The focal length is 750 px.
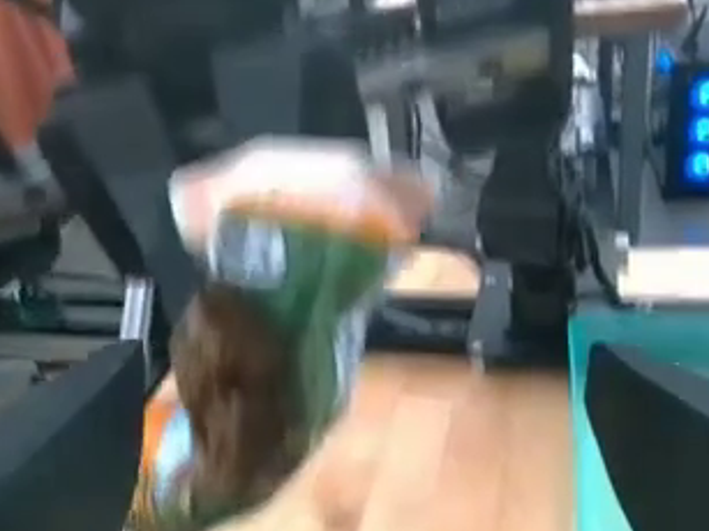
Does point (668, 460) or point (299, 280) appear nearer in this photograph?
point (668, 460)

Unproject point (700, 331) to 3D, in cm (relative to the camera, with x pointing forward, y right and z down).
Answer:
(61.1, 27.4, 5.2)

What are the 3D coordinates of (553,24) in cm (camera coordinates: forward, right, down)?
(19.3, 5.0, -6.1)

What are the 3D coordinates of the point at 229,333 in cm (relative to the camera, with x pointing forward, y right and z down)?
(10.6, -1.8, 1.0)

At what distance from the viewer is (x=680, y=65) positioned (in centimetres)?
254.1

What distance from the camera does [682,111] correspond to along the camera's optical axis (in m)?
2.611

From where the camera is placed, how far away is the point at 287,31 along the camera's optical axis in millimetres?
176

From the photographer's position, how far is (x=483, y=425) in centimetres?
61.3

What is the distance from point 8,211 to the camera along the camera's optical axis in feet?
0.661

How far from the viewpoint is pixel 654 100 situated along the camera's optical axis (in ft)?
8.985

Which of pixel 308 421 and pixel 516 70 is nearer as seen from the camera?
pixel 308 421

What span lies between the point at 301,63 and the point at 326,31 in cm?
1.1

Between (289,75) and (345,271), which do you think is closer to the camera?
(345,271)

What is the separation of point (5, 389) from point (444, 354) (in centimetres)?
187.2

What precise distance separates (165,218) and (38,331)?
0.736 meters

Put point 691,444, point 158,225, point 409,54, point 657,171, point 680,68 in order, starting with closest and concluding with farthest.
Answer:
point 691,444 < point 158,225 < point 409,54 < point 680,68 < point 657,171

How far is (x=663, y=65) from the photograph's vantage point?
2.607m

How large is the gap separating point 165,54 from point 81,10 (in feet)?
0.087

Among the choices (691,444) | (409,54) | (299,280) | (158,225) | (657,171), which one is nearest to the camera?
(691,444)

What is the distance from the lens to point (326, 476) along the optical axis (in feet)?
1.925

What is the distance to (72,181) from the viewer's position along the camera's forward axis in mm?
178

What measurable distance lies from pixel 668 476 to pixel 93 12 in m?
0.169

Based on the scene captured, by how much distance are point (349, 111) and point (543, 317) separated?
1.655ft
